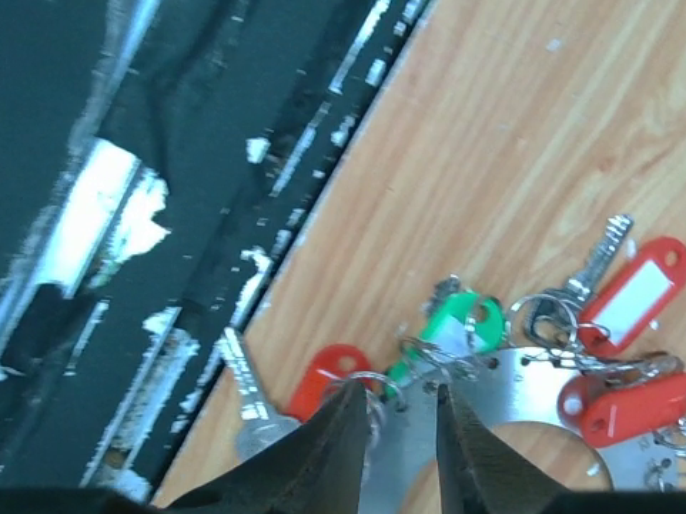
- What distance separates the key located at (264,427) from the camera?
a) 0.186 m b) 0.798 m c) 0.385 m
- a
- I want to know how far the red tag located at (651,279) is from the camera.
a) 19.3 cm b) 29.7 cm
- a
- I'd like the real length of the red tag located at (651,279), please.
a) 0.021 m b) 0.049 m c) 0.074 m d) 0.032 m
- b
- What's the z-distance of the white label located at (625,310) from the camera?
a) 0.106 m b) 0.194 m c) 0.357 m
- b
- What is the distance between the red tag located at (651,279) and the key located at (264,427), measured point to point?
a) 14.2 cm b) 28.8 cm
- a
